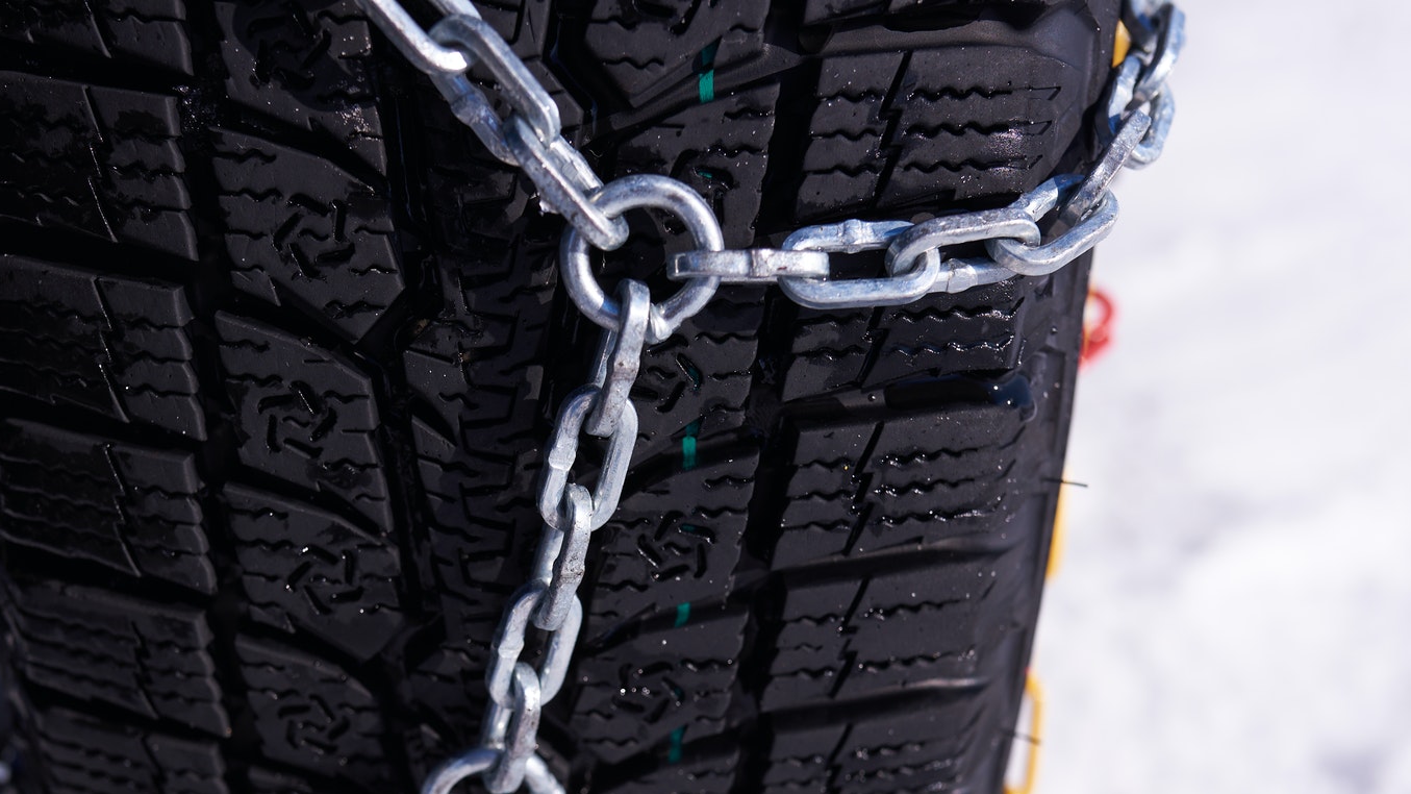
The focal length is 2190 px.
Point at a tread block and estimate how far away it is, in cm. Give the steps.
Position in the image: (937, 127)
Edge pixels: (806, 156), (1085, 94)
Size in the image = √((1085 - 806)² + (156 - 94)²) = 286 px
Physical size ≈ 4.8 cm
Distance from the camera = focal length × physical size / size in the image = 2190 × 4.8 / 286 = 36.8 cm
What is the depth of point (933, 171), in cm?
37.0
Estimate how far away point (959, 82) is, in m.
0.36
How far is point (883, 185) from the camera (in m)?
0.37
